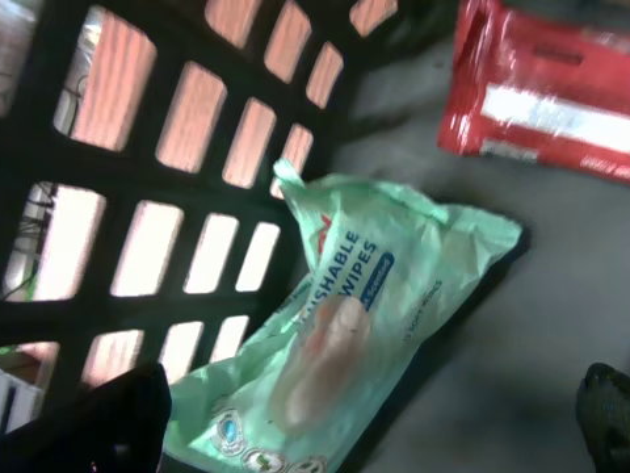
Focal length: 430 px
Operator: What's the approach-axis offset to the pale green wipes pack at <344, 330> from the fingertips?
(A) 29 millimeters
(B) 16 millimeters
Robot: (A)
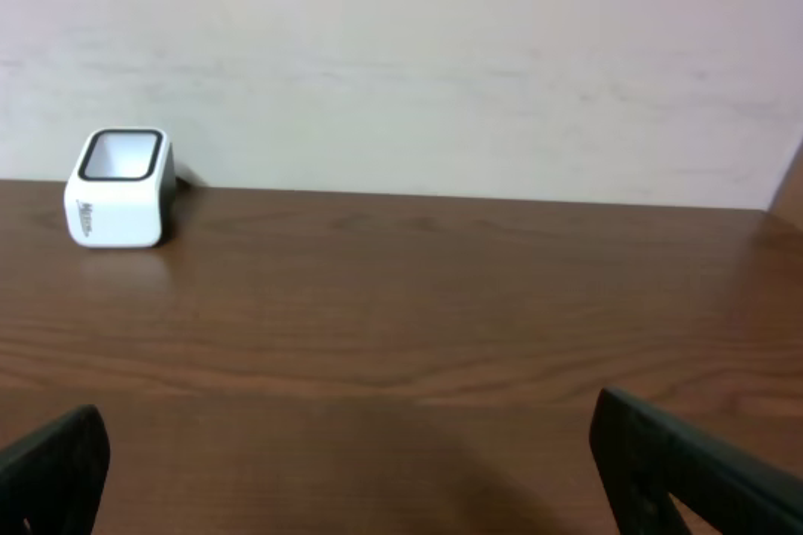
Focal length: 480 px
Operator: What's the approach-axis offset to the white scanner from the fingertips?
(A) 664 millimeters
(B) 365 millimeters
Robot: (B)
